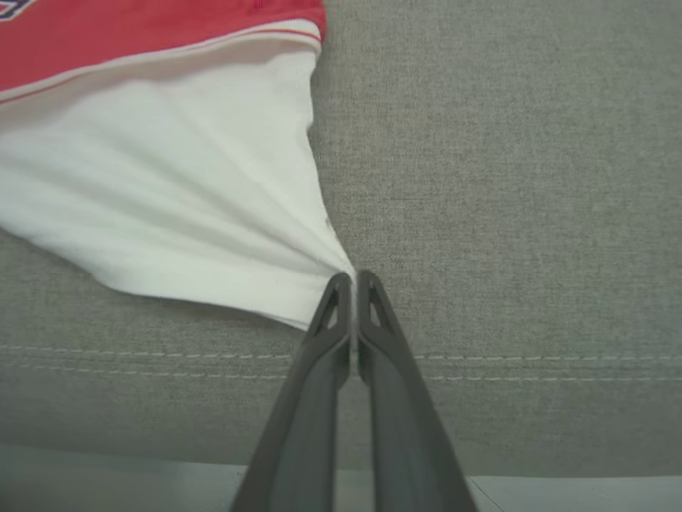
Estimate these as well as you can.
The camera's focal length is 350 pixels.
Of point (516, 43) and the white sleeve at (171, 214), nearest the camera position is the white sleeve at (171, 214).
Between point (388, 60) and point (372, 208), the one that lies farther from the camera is point (388, 60).
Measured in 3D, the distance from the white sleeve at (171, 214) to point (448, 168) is 10.4 centimetres.
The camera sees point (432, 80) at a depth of 14.5 centimetres.
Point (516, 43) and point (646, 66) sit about 6.0 centimetres from each other.
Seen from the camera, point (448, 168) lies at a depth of 13.1 centimetres.
